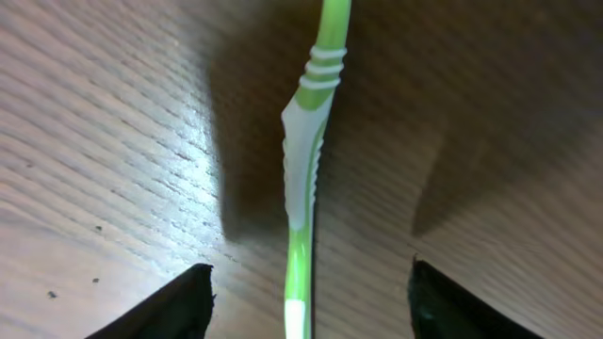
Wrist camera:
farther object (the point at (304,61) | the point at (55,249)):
The point at (55,249)
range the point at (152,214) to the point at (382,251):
8.0 cm
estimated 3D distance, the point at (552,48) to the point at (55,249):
16.9 cm
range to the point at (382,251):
10.7 cm
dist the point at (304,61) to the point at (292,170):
3.0 cm
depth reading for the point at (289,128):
8.1 cm
